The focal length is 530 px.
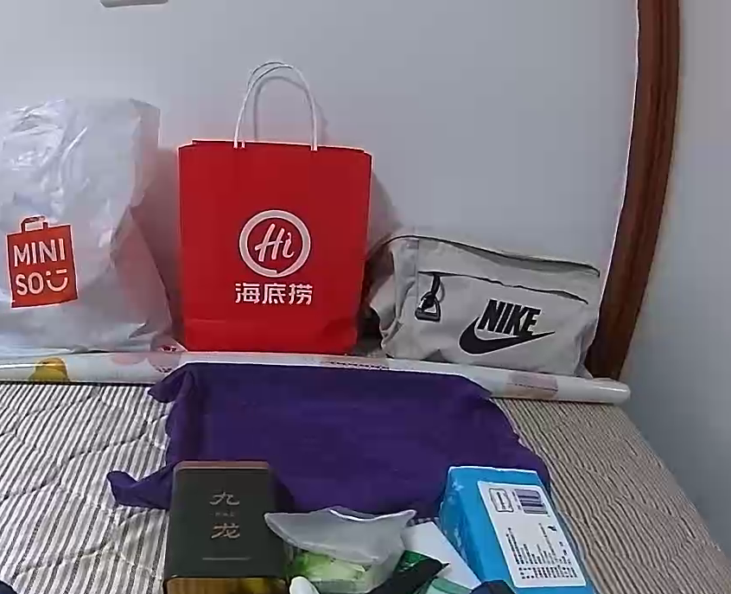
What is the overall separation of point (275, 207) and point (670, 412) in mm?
683

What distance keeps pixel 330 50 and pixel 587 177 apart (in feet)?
1.49

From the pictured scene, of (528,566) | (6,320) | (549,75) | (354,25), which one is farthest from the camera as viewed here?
(549,75)

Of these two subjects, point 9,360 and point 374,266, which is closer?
point 9,360

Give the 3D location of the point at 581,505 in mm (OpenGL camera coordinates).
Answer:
(241, -202, -504)

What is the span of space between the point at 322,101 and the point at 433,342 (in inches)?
14.12

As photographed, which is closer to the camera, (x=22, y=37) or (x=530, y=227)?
(x=22, y=37)

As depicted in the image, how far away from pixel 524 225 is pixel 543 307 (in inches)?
7.13

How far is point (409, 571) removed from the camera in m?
0.32

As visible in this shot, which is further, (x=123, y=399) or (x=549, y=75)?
(x=549, y=75)

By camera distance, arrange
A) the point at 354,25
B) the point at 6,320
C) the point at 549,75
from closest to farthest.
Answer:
1. the point at 6,320
2. the point at 354,25
3. the point at 549,75

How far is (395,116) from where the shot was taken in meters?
0.74

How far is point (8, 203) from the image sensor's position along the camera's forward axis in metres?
0.51

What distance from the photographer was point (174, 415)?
482 mm

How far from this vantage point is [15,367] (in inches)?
20.91

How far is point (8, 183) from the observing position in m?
0.51

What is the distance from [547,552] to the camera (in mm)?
347

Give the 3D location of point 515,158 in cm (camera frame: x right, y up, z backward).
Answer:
(24.0, 22.4, -80.0)

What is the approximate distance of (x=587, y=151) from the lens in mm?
822

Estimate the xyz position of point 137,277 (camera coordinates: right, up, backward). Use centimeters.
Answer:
(-26.5, 3.0, -59.0)

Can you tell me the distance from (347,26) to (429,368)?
477 millimetres

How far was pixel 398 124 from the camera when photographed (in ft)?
2.44

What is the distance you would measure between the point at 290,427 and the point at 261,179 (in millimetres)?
289
